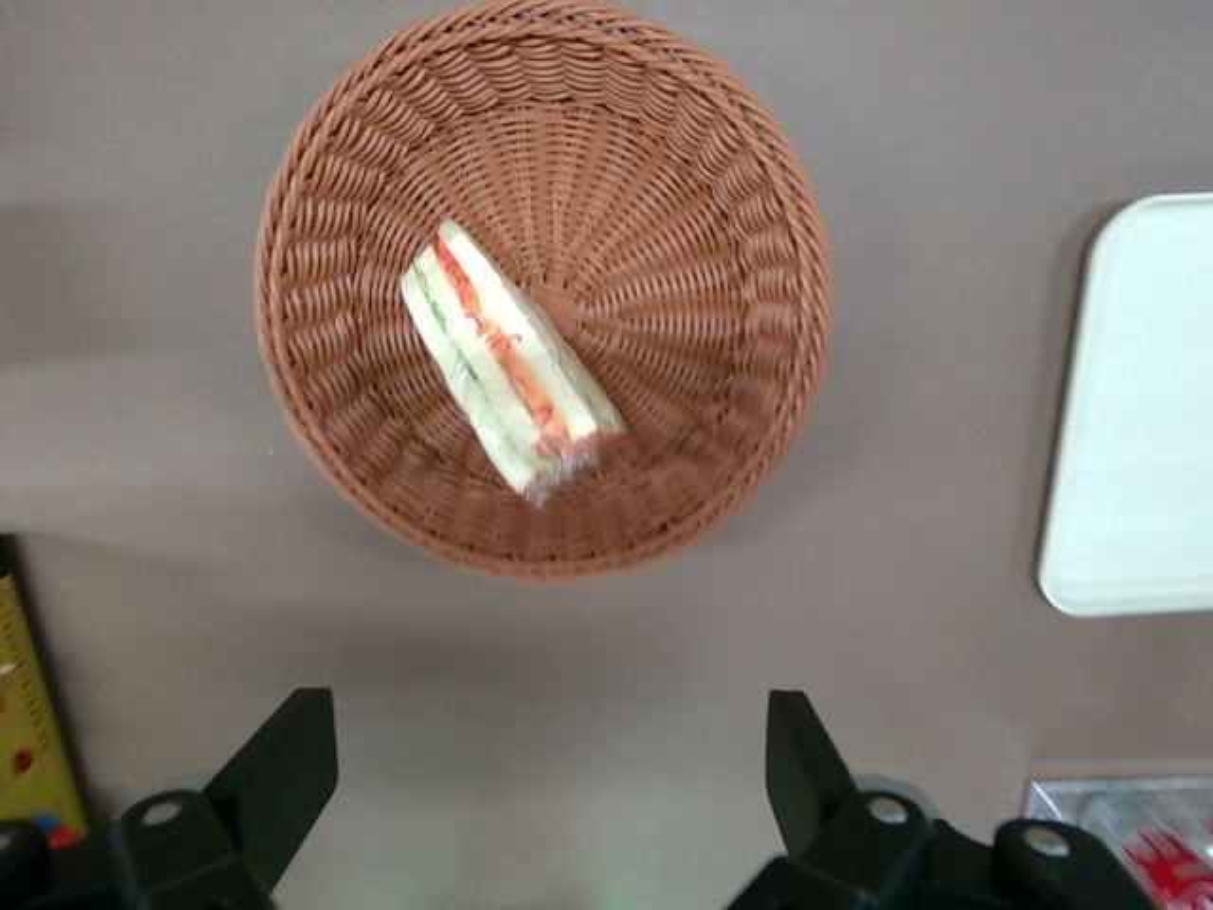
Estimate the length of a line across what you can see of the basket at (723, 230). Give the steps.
Physical size ≈ 28.7 cm
Opposite edges: (256, 290), (829, 290)
Apparent size = 829 − 256 = 573 px
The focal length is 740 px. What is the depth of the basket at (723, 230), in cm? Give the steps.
Depth = focal length × physical size ÷ apparent size = 740 × 28.7 ÷ 573 = 37.1 cm
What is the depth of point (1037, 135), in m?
0.403
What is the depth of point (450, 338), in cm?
36.0
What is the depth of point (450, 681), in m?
0.510
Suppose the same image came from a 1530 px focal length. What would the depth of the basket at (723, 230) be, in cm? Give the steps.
Depth = focal length × physical size ÷ apparent size = 1530 × 28.7 ÷ 573 = 76.6 cm
